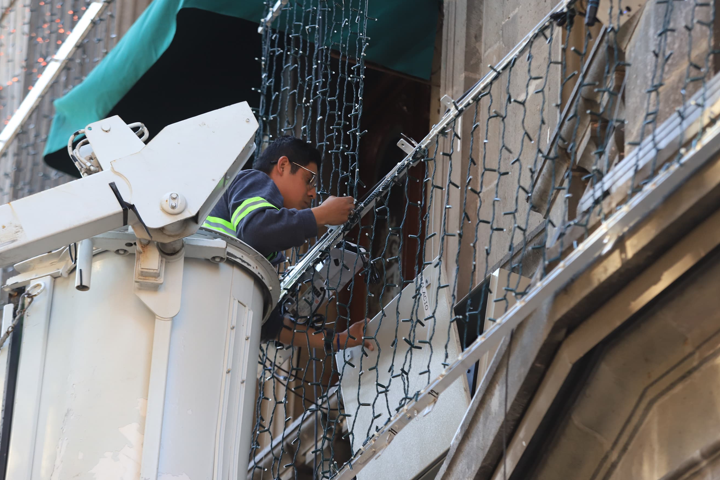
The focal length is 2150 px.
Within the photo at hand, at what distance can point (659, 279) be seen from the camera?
589 centimetres

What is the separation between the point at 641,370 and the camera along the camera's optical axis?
6422 mm

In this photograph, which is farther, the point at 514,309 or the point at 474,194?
the point at 474,194

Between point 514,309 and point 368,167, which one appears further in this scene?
point 368,167

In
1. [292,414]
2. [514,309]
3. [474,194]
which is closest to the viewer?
[514,309]

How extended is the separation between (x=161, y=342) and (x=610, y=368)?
4.84 ft

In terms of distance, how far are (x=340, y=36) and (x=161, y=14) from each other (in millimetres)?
1219

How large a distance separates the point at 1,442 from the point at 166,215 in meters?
0.93

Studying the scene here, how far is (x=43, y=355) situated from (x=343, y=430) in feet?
15.2

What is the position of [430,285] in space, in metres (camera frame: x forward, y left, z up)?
(8.56, -0.28, -0.18)

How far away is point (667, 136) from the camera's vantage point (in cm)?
579

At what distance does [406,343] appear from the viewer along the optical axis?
8671 mm

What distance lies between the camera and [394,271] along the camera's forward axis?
1527 centimetres

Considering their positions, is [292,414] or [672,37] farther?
[292,414]

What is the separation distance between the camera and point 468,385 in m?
8.52

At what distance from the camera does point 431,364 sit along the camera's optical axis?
27.6 ft

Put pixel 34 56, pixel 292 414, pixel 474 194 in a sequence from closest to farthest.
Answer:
pixel 474 194
pixel 292 414
pixel 34 56

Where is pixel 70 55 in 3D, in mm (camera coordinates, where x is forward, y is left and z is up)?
(14876, 2000, 1278)

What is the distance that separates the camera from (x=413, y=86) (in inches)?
631

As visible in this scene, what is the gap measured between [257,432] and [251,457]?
243cm

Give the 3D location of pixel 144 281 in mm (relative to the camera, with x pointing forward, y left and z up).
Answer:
(7010, 702, -136)

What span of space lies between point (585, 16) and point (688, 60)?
1.21m

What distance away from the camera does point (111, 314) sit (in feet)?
23.0
